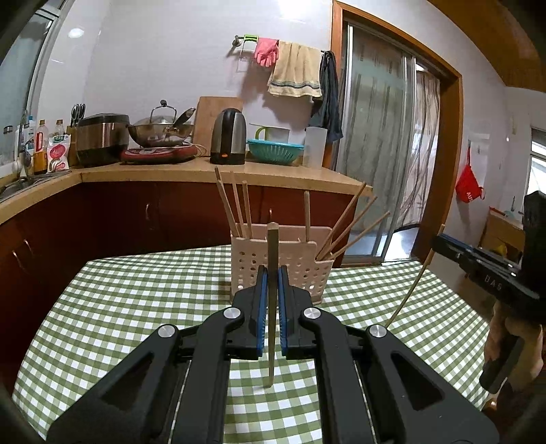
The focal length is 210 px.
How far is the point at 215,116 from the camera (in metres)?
1.029

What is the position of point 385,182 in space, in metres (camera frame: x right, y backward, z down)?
(0.984, -1.635, -0.333)

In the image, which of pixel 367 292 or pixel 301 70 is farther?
pixel 301 70

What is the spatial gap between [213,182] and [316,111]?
0.801 metres

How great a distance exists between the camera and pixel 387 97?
137.1 centimetres

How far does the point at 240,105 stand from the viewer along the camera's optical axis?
104.0 cm

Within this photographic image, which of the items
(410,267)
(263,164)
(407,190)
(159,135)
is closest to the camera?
(410,267)

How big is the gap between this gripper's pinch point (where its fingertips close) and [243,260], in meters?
0.210

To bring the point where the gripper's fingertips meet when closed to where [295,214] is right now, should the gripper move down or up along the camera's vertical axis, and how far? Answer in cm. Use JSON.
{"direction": "up", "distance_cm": 5.7}

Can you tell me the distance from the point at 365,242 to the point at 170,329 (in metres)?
1.924

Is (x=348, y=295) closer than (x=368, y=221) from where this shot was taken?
Yes

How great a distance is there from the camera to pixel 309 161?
102.3 cm

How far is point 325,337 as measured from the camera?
0.063 m

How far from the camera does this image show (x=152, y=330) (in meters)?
0.272

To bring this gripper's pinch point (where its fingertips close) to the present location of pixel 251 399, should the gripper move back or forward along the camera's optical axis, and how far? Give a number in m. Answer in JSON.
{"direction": "forward", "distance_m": 0.067}

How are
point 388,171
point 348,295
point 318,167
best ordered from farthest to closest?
point 388,171, point 318,167, point 348,295

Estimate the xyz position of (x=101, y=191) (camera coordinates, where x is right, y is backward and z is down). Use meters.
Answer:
(-0.636, -0.585, -0.107)

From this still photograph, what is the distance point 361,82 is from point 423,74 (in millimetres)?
868

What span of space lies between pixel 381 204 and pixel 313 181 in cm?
128.2

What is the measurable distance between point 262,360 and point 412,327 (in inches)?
12.16

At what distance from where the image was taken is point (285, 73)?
95.9 cm

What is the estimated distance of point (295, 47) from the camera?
2.909 feet

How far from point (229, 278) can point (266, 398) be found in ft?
0.913

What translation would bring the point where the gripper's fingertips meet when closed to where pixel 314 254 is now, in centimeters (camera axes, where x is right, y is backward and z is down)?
(6.9, -21.1, 2.1)

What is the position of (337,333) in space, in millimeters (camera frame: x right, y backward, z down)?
(23, -64, 40)

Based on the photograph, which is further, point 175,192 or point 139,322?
point 175,192

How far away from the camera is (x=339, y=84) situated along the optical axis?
1.181 metres
